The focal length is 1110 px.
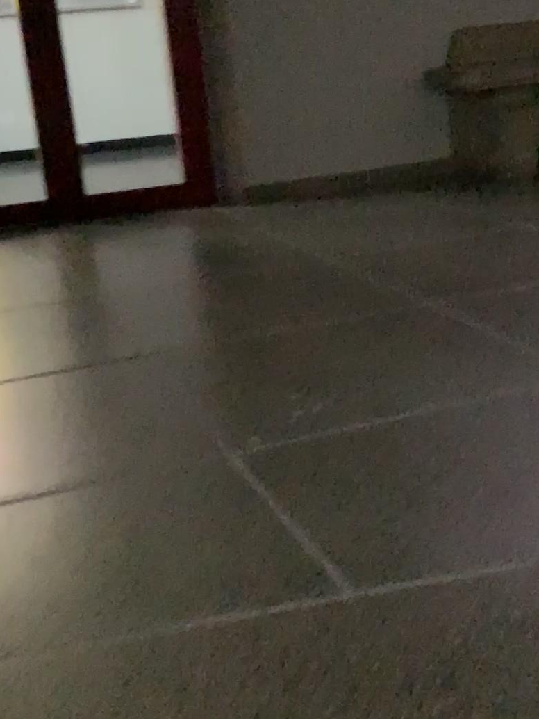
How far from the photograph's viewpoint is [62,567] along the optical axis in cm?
158

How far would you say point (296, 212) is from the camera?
13.9 ft

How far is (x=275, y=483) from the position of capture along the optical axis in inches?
70.0

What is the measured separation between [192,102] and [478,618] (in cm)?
345

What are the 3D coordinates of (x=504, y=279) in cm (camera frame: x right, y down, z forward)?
(62, -21, 289)

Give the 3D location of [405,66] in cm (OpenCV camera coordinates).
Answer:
(58, -125, 468)

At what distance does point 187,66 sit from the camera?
4.40 metres

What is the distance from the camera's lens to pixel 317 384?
7.27ft

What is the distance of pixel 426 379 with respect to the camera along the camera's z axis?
2.19 m

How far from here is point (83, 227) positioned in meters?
4.18

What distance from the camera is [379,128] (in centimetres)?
471

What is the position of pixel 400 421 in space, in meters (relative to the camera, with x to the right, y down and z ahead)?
(0.23, 0.11, 1.98)

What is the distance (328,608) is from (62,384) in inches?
45.0

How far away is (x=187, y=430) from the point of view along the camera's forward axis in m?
2.04
